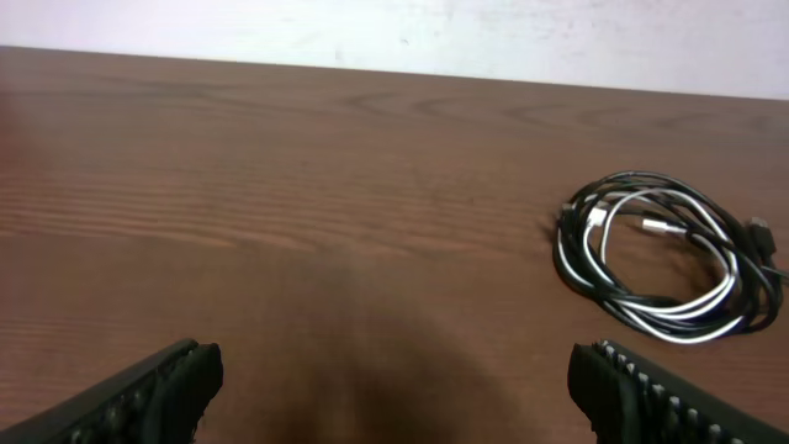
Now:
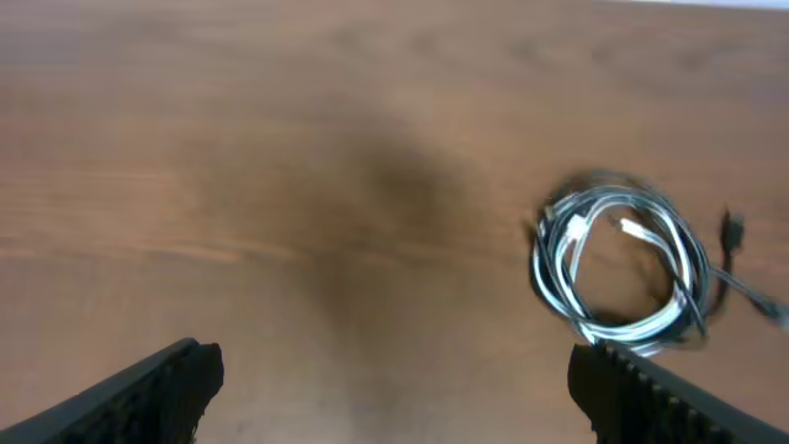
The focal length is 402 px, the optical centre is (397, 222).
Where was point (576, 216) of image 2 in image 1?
[592, 204]
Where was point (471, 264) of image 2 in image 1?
[489, 257]
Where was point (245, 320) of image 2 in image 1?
[231, 299]
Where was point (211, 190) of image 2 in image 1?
[216, 192]
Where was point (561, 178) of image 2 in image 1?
[569, 194]
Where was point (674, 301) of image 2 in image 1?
[724, 271]
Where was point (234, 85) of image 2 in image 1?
[253, 126]
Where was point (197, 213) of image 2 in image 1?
[198, 209]
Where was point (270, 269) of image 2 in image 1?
[267, 255]
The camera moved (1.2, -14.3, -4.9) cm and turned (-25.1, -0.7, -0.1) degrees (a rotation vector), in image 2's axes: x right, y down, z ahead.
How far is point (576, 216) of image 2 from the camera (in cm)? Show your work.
Same point in image 1: (592, 204)
Lens distortion: small
With the camera's turn undone = (592, 204) rotated by (25.1, 0.7, 0.1) degrees = (624, 11)
Shift in y = 11 - 216 = -205 px
Pixels from centre = 11 - 222 = -211 px
Depth = (focal length * move down - pixels from centre * move ahead) / shift = (402 * (-14.3) - (-211) * (-4.9)) / (-205) = (-5748.6 - 1033.9) / (-205) = -6782.5 / (-205) = 33.1 cm
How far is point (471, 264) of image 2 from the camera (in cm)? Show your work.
Same point in image 1: (489, 257)
Lens distortion: small
With the camera's turn undone = (489, 257) rotated by (25.1, 0.7, 0.1) degrees = (500, 75)
Shift in y = 75 - 264 = -189 px
Pixels from centre = 75 - 222 = -147 px
Depth = (focal length * move down - pixels from centre * move ahead) / shift = (402 * (-14.3) - (-147) * (-4.9)) / (-189) = (-5748.6 - 720.3) / (-189) = -6468.9 / (-189) = 34.2 cm
